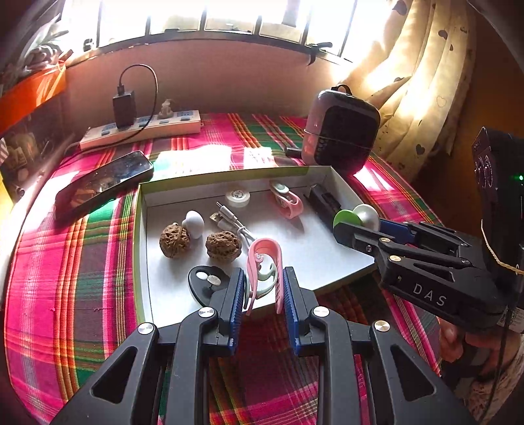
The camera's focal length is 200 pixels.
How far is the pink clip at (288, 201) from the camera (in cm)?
23.3
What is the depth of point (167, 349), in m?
0.06
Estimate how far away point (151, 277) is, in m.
0.15
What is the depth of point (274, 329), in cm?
14.5
